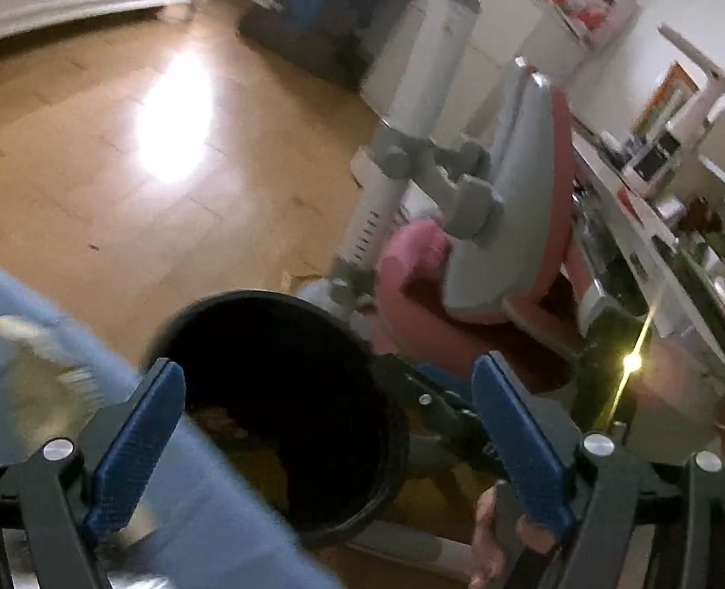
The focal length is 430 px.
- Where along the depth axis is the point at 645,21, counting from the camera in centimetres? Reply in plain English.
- Roughly 158.1cm.
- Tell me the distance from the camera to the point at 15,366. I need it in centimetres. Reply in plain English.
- 15.5cm.
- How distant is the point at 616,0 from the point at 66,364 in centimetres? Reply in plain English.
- Around 280.1cm.
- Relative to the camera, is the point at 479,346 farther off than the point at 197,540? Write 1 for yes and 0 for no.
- 1
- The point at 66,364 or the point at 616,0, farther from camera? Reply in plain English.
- the point at 616,0
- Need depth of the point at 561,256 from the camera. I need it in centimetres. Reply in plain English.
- Roughly 53.8cm from the viewpoint.
